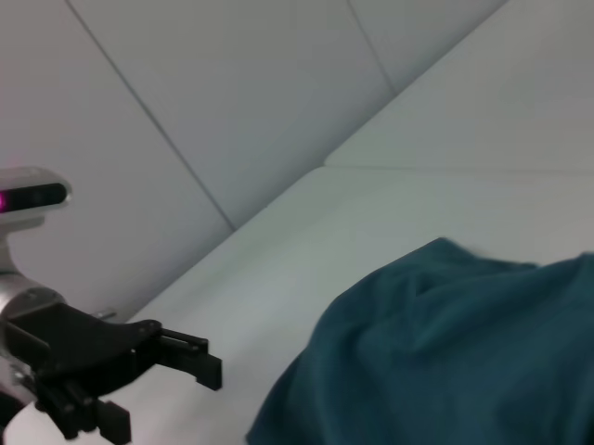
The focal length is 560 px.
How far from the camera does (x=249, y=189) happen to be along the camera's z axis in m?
0.905

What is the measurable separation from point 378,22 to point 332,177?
1.039ft

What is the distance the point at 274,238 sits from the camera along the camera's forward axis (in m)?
0.768

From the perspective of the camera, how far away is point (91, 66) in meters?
0.770

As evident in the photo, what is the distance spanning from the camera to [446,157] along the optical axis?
679mm

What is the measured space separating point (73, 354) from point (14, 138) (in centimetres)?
47.2

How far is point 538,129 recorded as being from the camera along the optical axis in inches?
24.05

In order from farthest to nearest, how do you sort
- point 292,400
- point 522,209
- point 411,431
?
point 522,209
point 292,400
point 411,431

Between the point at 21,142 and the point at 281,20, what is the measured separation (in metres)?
0.420

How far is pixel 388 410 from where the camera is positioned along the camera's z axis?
13.91 inches

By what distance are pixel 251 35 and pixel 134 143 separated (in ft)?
0.799

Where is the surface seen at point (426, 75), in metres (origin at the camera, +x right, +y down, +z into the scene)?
(0.217, -0.262, 0.989)

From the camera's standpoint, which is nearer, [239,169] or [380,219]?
[380,219]

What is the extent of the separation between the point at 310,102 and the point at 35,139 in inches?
16.37

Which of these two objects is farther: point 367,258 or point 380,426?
point 367,258

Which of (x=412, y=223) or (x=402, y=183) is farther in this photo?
(x=402, y=183)

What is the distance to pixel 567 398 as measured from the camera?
0.306 m

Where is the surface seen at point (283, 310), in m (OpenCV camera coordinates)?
(-0.020, 0.090, 0.593)

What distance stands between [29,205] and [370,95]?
68.8cm

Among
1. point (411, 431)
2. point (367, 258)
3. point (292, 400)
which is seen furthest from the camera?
point (367, 258)

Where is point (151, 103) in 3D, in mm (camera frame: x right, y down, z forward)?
(-218, -176, 818)

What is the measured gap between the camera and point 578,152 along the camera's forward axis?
20.98 inches

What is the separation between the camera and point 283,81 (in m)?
0.901
